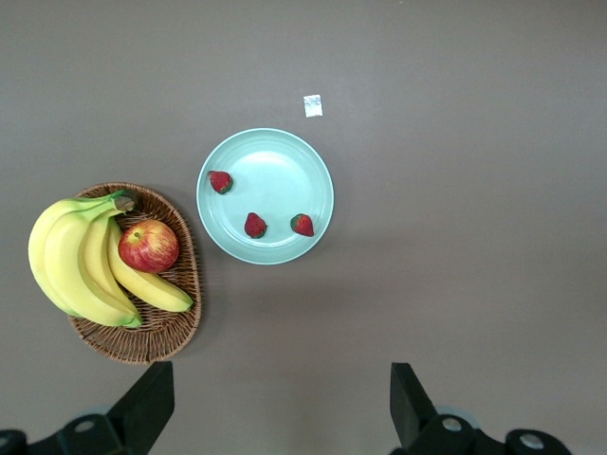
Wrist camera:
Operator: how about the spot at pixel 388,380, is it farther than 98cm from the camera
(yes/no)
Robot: no
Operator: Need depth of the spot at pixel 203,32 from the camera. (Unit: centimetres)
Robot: Maybe 51.4cm.
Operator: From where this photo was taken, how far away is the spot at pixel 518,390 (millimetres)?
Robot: 622mm.
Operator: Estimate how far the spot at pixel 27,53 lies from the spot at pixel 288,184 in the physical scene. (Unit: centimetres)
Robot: Best guess: 40.8cm.
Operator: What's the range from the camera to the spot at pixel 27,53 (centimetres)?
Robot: The spot at pixel 27,53 sits about 51.3cm away.
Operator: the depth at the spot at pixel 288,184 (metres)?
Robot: Looks like 0.551m.
